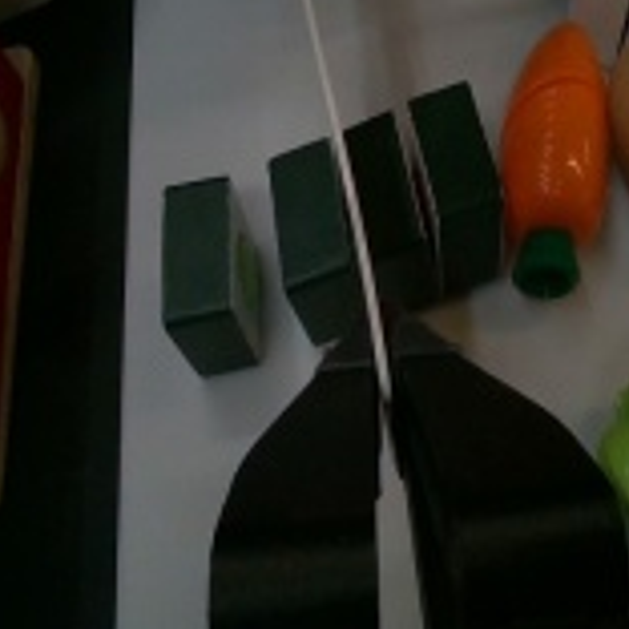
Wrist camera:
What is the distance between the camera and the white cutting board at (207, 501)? 220 mm.
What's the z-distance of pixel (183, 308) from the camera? 198 mm.
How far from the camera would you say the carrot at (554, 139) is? 201 mm.
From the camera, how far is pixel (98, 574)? 220 mm.
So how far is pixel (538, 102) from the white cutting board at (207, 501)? 152 mm.
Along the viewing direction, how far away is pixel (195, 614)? 211 mm.
